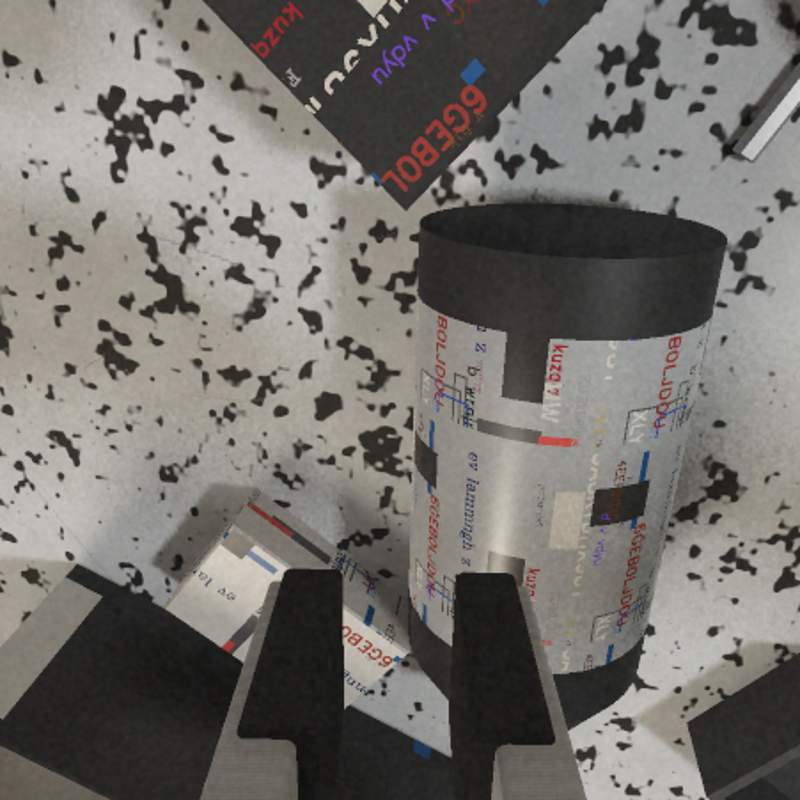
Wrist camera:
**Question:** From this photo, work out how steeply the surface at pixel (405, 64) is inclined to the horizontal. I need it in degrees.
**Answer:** Around 0°.

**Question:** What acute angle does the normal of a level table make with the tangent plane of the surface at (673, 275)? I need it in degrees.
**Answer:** Around 56°.

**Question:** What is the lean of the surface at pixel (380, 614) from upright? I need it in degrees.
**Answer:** Around 0°.

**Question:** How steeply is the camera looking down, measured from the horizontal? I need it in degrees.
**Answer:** Around 65°.

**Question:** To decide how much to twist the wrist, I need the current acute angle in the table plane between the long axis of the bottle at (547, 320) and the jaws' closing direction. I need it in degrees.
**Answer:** Around 90°.

